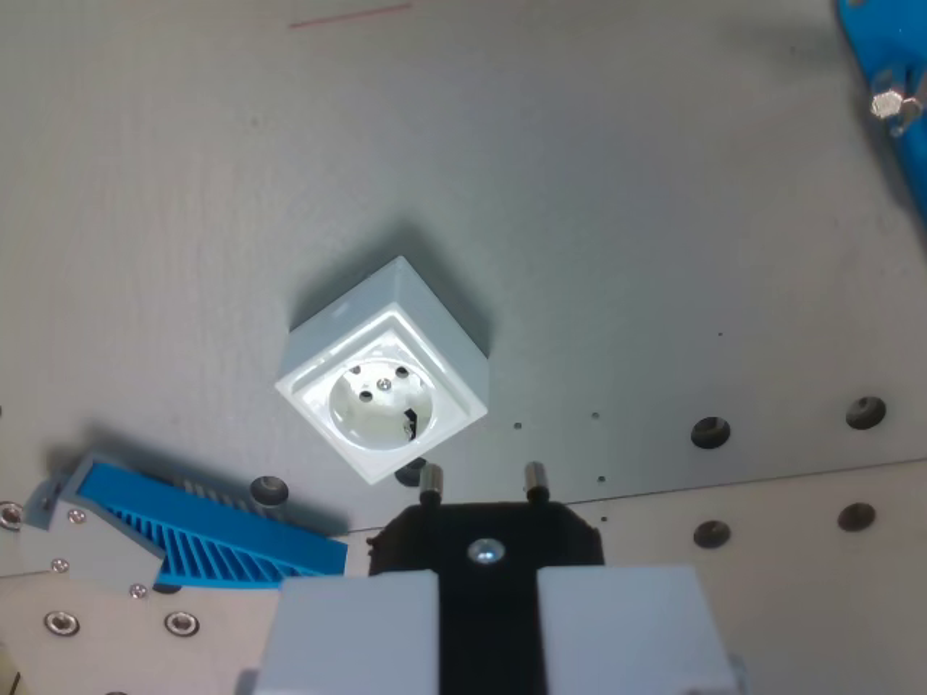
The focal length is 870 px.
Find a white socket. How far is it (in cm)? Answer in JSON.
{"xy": [381, 369], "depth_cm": 35.2}
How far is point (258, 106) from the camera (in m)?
0.333
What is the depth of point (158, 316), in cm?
37.7
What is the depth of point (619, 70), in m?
0.330
